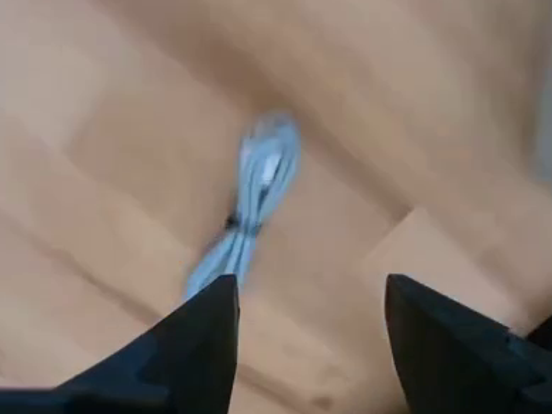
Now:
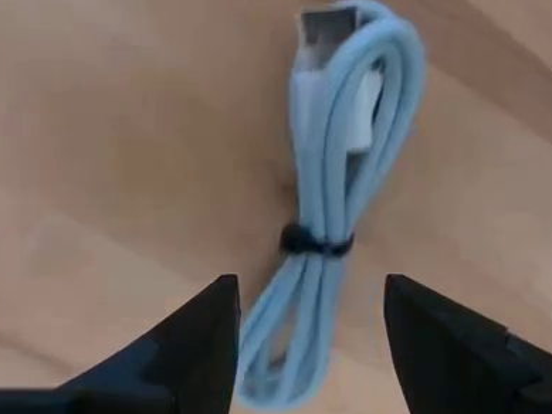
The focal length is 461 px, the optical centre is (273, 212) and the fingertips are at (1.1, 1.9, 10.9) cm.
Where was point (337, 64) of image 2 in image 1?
[261, 148]
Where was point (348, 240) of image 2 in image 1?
[258, 225]
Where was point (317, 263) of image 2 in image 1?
[241, 237]
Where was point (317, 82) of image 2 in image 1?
[250, 155]
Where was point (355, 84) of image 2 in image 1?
[267, 156]
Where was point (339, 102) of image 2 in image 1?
[259, 163]
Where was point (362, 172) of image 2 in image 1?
[273, 192]
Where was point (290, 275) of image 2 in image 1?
[226, 242]
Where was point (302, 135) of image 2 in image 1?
[241, 174]
